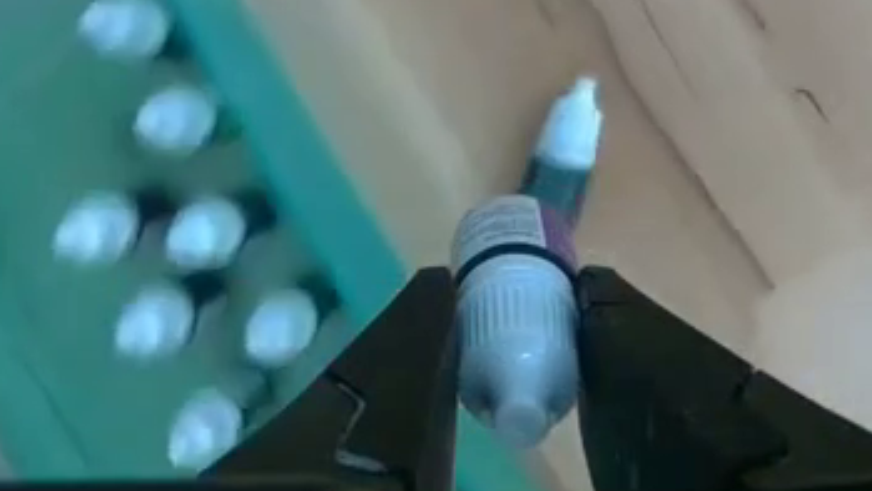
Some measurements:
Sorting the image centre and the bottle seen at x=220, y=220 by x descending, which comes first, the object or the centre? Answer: the centre
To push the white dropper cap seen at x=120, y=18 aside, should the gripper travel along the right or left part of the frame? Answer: left
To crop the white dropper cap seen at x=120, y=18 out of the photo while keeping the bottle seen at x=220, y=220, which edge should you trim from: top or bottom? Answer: top
